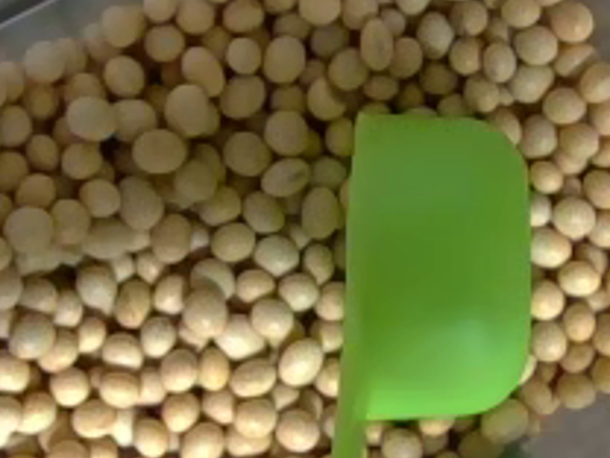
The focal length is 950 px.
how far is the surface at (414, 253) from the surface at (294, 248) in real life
3.8 centimetres

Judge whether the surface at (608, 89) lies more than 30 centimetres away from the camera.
no

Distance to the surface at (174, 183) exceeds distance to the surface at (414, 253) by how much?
3.4 centimetres

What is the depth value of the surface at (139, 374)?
14.7 centimetres

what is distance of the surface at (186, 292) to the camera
14.8 centimetres

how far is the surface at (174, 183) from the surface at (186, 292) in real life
1.7 centimetres

